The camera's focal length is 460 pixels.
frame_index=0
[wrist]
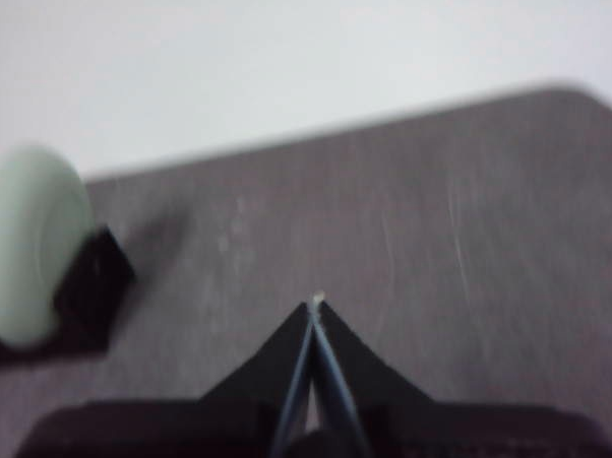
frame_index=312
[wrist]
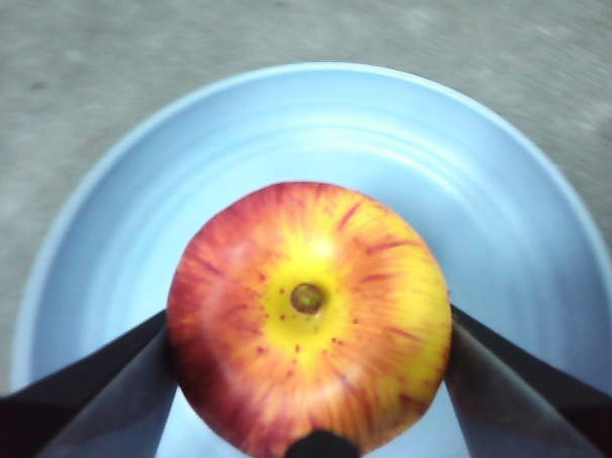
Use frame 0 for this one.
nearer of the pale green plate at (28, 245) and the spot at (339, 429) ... The spot at (339, 429).
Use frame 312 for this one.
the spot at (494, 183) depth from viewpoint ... 7.0 inches.
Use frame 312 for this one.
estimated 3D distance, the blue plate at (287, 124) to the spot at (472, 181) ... 3.3 inches.
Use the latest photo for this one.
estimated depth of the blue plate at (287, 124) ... 8.0 inches.
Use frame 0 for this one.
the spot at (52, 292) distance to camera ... 15.8 inches.
